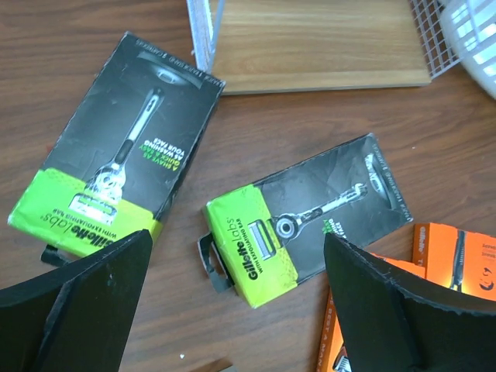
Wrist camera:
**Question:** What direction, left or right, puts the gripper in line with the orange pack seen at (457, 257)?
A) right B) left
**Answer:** A

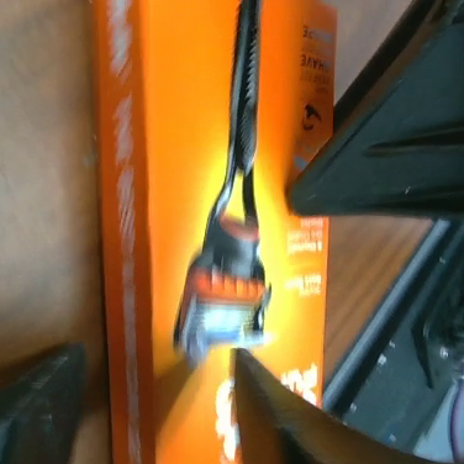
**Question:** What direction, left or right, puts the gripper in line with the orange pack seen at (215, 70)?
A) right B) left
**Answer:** A

